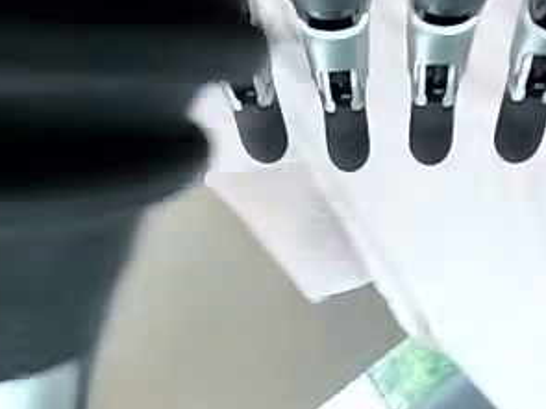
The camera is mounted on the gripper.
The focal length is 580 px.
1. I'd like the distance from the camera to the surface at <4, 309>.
7.8 cm.
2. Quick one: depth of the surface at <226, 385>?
167.2 cm.
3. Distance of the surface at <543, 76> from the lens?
13.4 cm.
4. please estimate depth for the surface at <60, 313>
8.3 cm.
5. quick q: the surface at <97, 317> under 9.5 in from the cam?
Yep.
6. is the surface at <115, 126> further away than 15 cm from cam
Nope.
